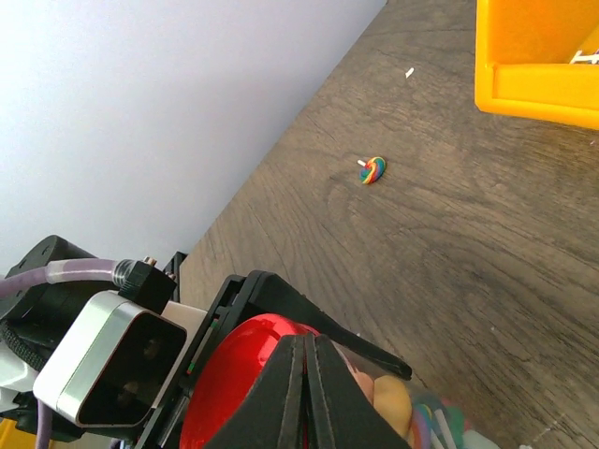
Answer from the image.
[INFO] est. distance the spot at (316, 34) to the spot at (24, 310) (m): 0.55
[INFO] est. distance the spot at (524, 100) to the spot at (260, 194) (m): 0.36
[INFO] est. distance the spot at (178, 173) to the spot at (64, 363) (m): 0.52
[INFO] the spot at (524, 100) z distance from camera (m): 0.21
